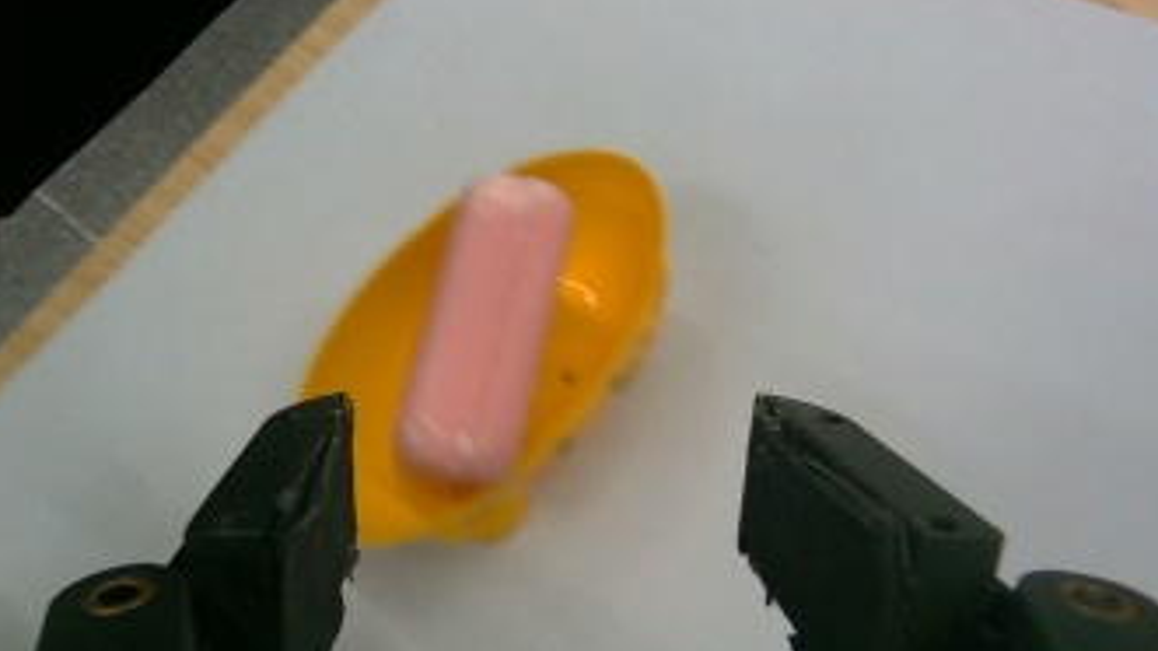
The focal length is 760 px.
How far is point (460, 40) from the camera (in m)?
0.314
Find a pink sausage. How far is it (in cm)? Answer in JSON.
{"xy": [484, 320], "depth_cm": 19.4}
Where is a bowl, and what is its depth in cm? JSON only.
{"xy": [620, 253], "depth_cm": 22.8}
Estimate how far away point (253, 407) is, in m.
0.275
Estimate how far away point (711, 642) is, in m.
0.213
